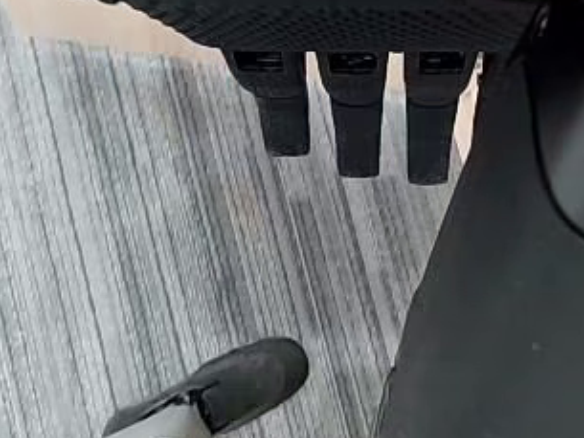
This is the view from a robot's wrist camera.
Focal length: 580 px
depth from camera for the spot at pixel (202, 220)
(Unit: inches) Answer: 24.0 in
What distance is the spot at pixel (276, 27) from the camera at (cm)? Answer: 8.9 cm
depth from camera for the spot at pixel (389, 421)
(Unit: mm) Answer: 97 mm
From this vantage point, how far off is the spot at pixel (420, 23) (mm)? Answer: 79 mm
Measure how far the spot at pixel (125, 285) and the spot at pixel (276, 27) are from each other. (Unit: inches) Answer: 21.5 in
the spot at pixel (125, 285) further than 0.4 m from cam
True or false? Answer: true
